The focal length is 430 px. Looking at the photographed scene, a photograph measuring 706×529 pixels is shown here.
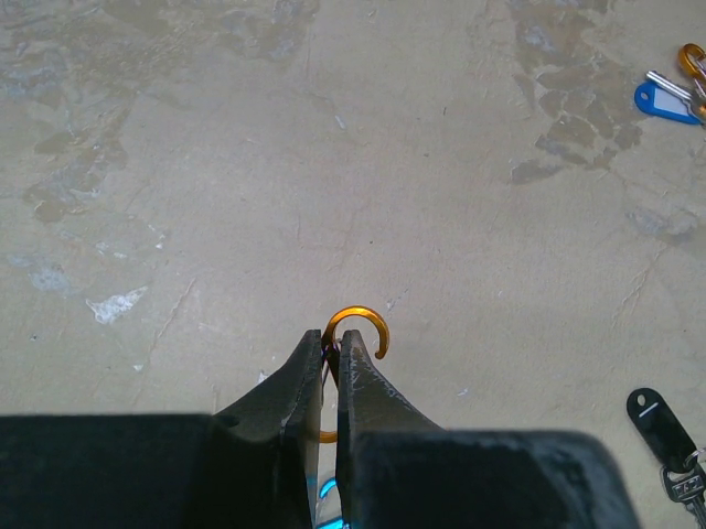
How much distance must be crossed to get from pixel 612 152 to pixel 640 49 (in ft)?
0.25

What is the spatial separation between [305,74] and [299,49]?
17mm

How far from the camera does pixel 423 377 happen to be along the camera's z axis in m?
0.23

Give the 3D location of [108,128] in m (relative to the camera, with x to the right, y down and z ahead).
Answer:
(-0.140, -0.078, 0.238)

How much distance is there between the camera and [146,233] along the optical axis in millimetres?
231

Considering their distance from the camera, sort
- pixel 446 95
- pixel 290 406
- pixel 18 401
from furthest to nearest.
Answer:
pixel 446 95
pixel 18 401
pixel 290 406

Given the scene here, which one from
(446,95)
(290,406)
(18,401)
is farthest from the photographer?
(446,95)

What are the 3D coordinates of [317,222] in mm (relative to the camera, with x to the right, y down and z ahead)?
(-23, -26, 240)

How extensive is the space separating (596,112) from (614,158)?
0.101 ft

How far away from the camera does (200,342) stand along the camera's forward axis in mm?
226

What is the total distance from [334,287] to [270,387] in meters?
0.14

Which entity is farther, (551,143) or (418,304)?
(551,143)

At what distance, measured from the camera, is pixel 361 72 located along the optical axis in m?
0.26

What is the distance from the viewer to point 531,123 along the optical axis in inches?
10.25

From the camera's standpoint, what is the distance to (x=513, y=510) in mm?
29

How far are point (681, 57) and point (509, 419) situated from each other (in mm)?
254

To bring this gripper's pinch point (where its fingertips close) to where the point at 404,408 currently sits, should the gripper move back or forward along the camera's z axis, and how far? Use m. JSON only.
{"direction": "back", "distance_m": 0.067}

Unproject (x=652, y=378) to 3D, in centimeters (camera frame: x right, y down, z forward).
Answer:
(16.9, 6.3, 24.4)

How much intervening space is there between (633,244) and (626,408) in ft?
0.32

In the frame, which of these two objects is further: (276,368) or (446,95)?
(446,95)

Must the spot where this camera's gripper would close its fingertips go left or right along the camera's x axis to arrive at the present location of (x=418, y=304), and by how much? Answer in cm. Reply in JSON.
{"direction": "right", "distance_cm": 4.1}

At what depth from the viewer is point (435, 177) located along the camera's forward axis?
0.25 metres

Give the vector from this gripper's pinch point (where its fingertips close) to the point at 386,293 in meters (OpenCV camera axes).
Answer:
(0.024, -0.011, 0.090)

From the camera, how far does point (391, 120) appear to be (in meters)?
0.25

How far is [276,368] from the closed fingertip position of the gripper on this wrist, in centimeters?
9.1

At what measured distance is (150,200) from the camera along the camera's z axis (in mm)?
234
